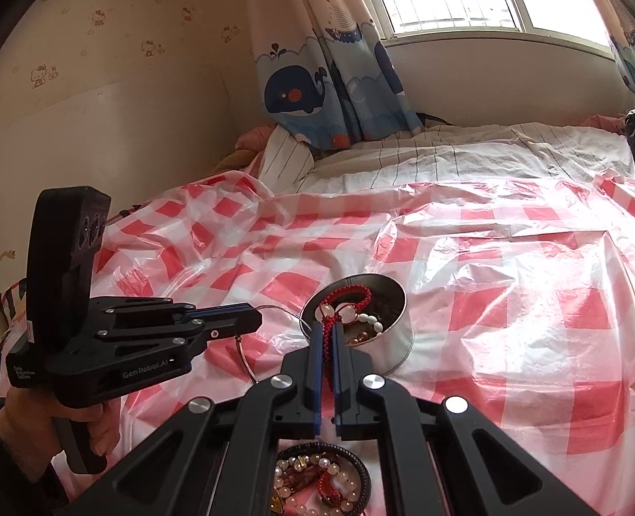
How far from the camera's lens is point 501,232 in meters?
0.286

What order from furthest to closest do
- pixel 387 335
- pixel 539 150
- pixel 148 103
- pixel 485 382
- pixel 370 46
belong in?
pixel 148 103 → pixel 370 46 → pixel 539 150 → pixel 387 335 → pixel 485 382

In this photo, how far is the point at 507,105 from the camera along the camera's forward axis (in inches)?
25.67

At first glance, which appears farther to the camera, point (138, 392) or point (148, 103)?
point (148, 103)

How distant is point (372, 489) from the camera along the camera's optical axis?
11.7 cm

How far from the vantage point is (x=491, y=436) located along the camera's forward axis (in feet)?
0.158

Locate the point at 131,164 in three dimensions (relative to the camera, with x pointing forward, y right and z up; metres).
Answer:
(0.747, -0.686, 0.346)

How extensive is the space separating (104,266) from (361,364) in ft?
1.487

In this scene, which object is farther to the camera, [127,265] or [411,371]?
[127,265]

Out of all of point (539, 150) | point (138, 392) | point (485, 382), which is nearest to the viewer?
point (485, 382)

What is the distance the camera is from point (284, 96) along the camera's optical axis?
33.78 inches

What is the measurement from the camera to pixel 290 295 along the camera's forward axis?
31.5 cm

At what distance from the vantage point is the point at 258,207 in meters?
0.634

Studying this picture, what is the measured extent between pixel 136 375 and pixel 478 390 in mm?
198

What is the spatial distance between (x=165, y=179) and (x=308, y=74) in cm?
67.1

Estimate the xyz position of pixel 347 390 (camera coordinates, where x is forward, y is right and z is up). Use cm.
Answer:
(7.7, 0.9, -4.3)

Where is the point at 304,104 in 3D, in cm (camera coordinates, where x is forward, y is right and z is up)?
(86.0, -5.2, 57.2)

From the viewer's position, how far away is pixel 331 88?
0.761 meters

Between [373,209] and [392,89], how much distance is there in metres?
0.565

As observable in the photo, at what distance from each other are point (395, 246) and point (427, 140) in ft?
1.877

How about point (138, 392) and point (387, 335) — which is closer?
point (387, 335)

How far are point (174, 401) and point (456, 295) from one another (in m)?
0.306

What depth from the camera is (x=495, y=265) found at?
0.794 feet
